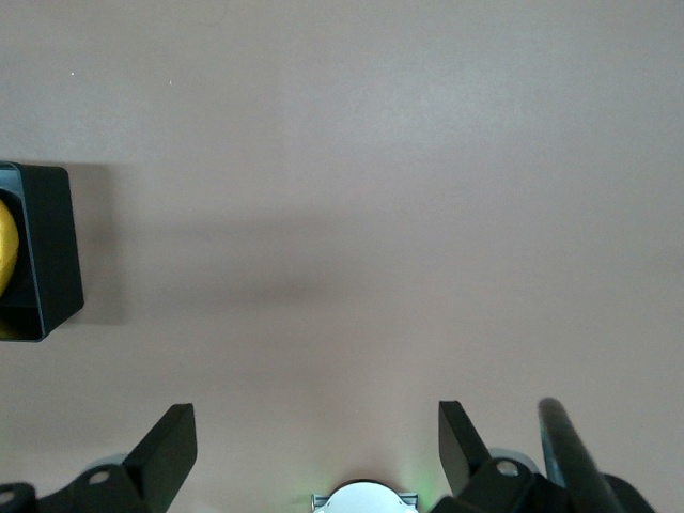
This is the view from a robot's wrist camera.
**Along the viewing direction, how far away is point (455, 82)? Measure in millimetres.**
Roughly 558 millimeters

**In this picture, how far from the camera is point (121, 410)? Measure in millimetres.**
Roughly 702 millimeters

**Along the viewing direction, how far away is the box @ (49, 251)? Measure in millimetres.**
Roughly 550 millimeters

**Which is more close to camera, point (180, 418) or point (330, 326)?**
Point (180, 418)

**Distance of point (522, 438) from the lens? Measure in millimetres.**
Roughly 690 millimeters

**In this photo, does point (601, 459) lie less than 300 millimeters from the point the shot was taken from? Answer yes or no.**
No

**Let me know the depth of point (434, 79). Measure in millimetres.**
Roughly 558 millimeters

